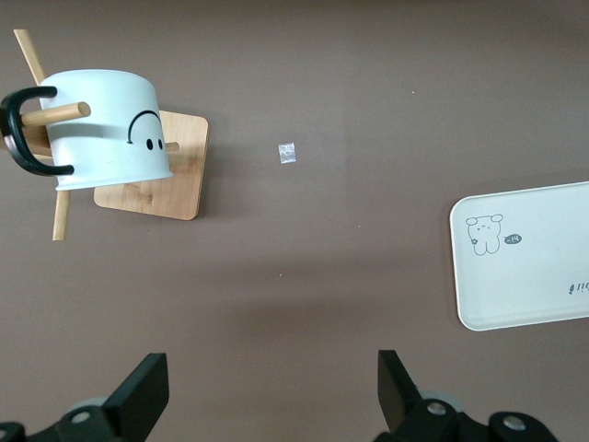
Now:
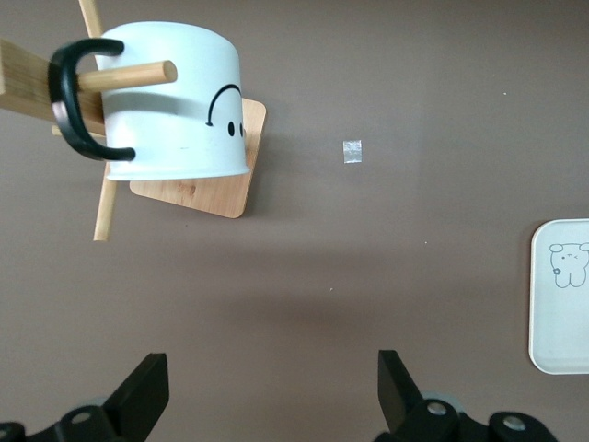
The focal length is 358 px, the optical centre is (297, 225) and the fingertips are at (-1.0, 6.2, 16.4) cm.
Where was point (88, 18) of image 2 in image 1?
[33, 67]
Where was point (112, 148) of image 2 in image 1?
[55, 166]
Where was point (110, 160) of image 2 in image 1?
[56, 175]
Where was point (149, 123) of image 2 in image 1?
[82, 145]
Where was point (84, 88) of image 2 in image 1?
[26, 124]
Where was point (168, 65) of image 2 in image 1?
[82, 105]
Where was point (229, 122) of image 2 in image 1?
[147, 139]
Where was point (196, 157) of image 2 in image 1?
[121, 167]
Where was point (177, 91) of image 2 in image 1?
[100, 120]
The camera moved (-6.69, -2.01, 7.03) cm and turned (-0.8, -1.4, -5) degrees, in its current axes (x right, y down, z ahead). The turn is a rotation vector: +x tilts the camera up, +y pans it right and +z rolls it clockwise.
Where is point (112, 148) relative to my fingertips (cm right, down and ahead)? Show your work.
Match in image 1: (55, 166)
Lens distortion: small, but the point shifts too little to triangulate reliably
Estimated depth: about 19.6 cm
Right of the camera = (x - centre x) * depth / focal length = (112 - 297) * 19.6 / 358 = -10.1 cm
Down from the camera = (y - centre y) * depth / focal length = (148 - 225) * 19.6 / 358 = -4.2 cm
Offset = (right, down, depth) - fingertips = (-10.1, -4.2, 19.6) - (-1.0, 6.2, 16.4) = (-9.1, -10.4, 3.2) cm
Between the fingers? no
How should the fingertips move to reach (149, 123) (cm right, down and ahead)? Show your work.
Match in image 1: (82, 145)
Lens distortion: small
Without the rotation = (82, 145) rotated by (0.8, 1.4, 5) degrees = (101, 123)
Disparity in x = 101 - 149 = -48 px
Pixels from centre = 101 - 297 = -196 px
Depth = (focal length * move right - pixels from centre * move ahead) / disparity = (358 * (-6.69) - (-196) * 7.03) / (-48) = (-2395.02 - (-1377.88)) / (-48) = -1017.14 / (-48) = 21.2 cm
Right of the camera = (x - centre x) * depth / focal length = (149 - 297) * 21.2 / 358 = -8.8 cm
Down from the camera = (y - centre y) * depth / focal length = (123 - 225) * 21.2 / 358 = -6.0 cm
Offset = (right, down, depth) - fingertips = (-8.8, -6.0, 21.2) - (-1.0, 6.2, 16.4) = (-7.8, -12.2, 4.8) cm
Between the fingers? no
